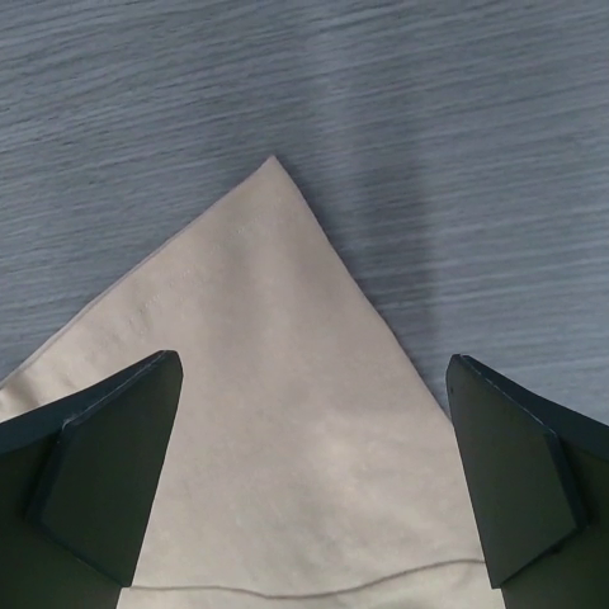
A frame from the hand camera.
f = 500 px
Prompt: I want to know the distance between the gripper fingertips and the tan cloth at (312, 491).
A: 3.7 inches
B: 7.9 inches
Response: A

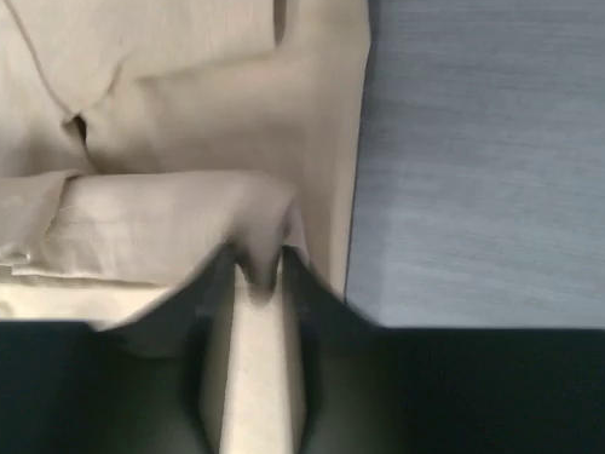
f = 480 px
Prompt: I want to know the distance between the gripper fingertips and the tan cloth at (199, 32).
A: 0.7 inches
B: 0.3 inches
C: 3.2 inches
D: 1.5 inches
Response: C

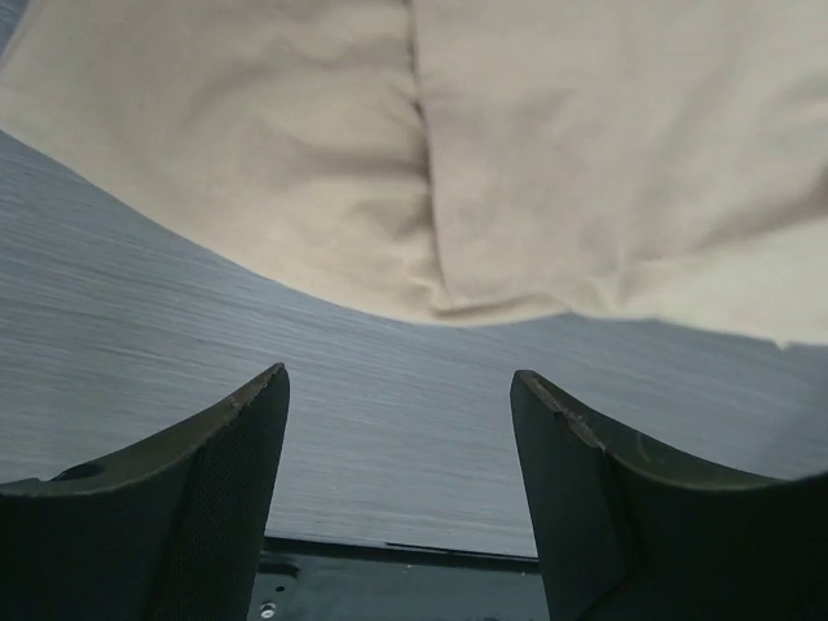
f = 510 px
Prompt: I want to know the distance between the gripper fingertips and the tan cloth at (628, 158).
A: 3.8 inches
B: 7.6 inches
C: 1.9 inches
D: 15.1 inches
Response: B

